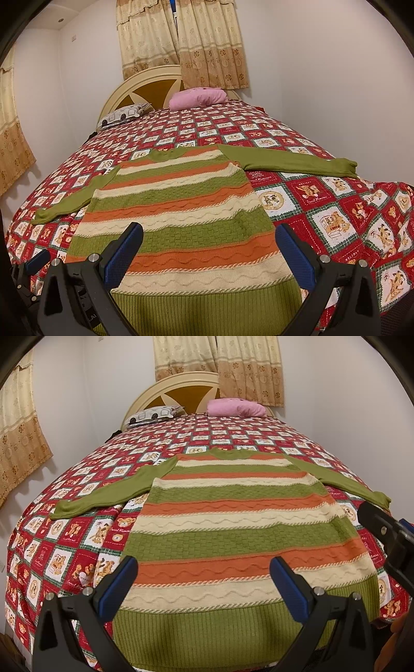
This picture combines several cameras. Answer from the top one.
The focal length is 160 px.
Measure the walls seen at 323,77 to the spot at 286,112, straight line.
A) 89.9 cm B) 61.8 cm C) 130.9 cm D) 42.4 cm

A

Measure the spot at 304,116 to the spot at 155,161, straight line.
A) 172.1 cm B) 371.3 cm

A

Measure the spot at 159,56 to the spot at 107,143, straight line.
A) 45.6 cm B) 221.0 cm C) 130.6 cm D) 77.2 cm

C

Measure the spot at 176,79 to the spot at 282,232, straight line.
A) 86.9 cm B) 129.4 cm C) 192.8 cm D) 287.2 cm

C

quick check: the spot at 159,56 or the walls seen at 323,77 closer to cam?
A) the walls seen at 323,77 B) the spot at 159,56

A

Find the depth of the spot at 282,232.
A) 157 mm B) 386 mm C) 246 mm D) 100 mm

D

